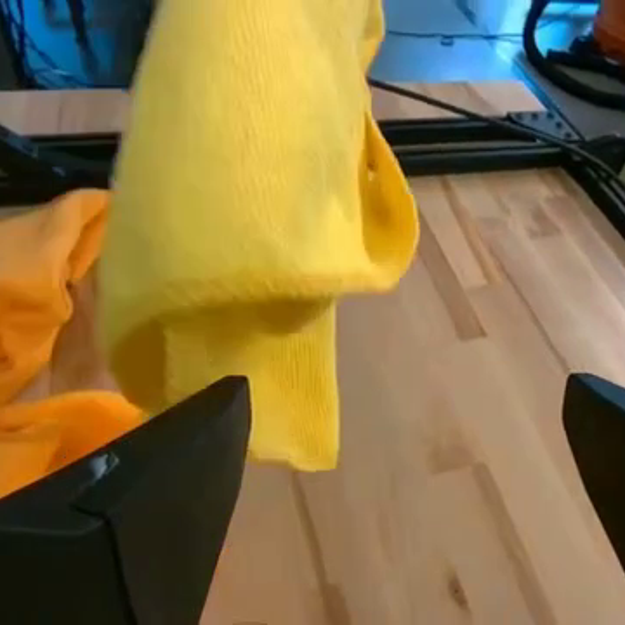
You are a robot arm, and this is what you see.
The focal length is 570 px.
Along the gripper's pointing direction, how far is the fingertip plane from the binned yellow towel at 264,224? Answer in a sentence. In the pointing direction, the distance still to close between the jaws and the binned yellow towel at 264,224 is 2.2 centimetres.
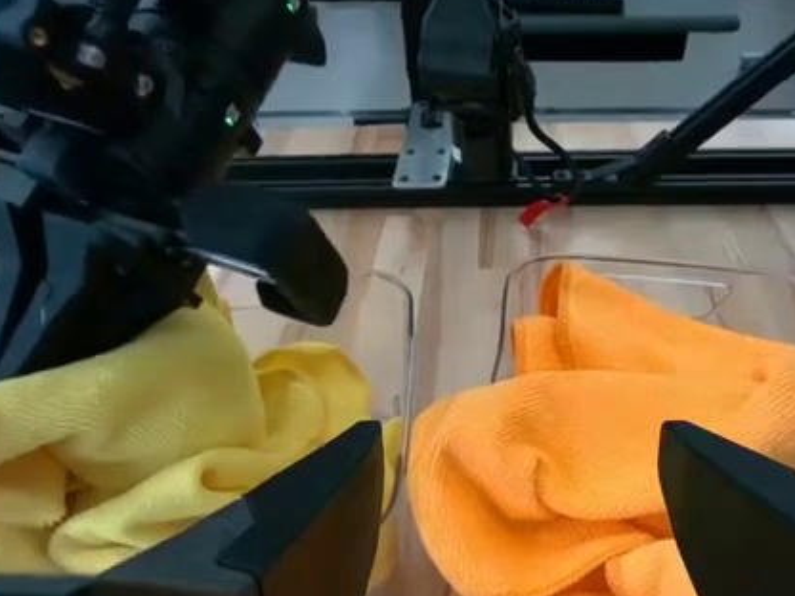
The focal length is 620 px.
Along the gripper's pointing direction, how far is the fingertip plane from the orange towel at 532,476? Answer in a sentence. In the pointing direction, the distance still to close between the jaws and the orange towel at 532,476 is 10.7 centimetres.
